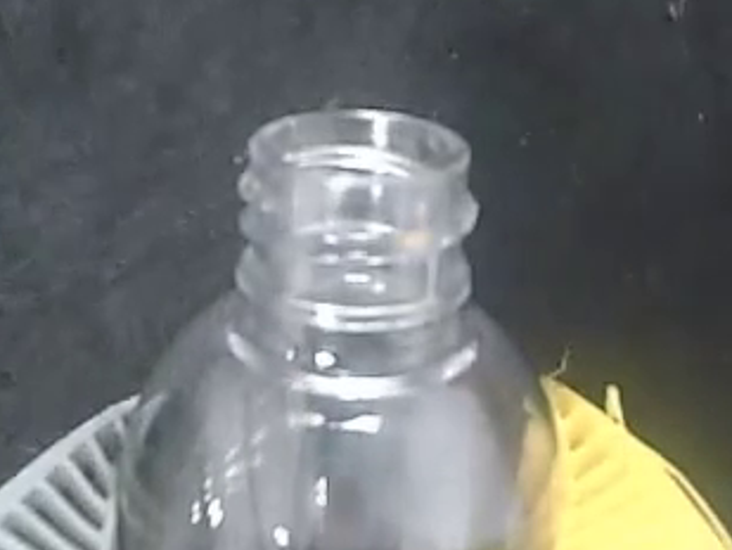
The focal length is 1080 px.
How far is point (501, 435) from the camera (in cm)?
10.3
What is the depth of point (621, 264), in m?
0.134
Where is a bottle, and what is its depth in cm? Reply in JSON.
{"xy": [339, 477], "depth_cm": 9.8}
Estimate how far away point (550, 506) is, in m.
0.106
